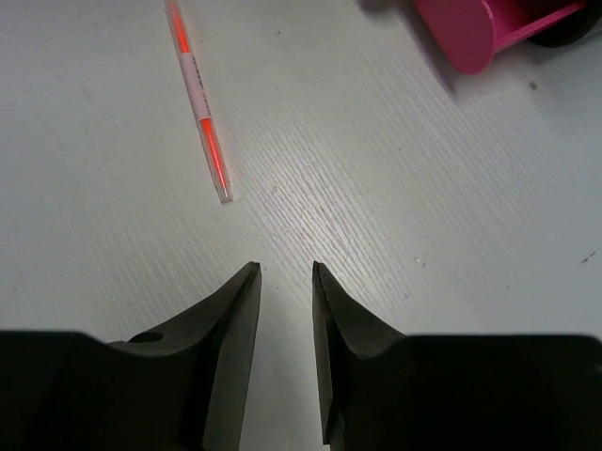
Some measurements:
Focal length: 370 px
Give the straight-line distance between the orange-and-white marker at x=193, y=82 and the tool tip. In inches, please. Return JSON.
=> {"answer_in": 6.4}
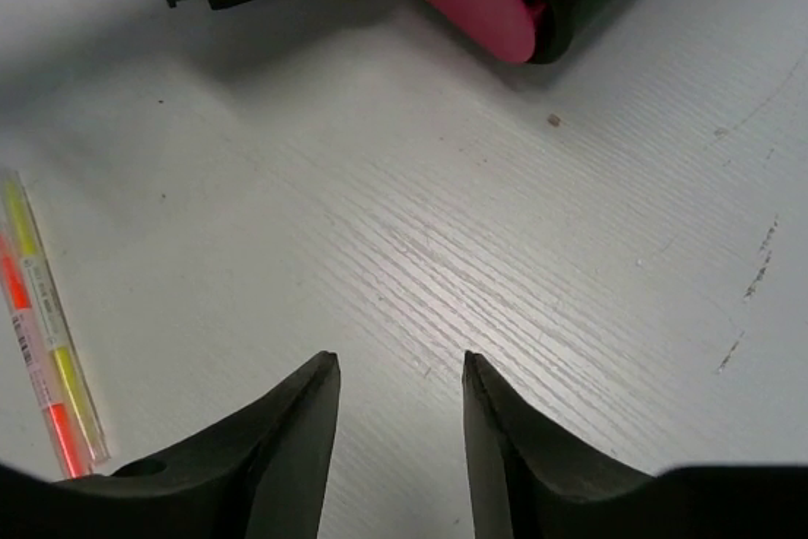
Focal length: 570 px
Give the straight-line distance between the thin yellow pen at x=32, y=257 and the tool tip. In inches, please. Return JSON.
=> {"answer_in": 8.7}
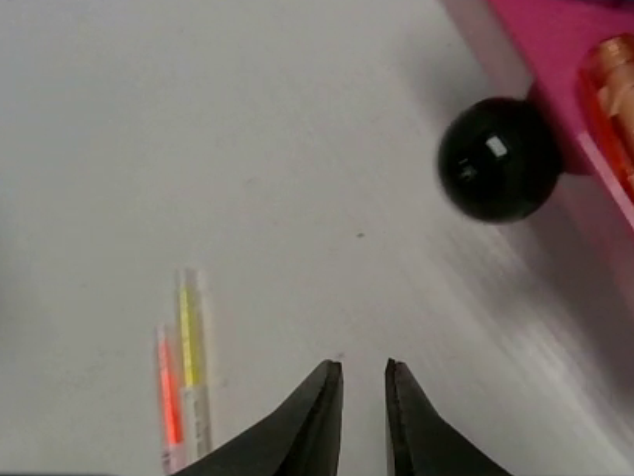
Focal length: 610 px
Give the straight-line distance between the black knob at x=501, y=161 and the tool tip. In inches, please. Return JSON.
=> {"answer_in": 2.4}
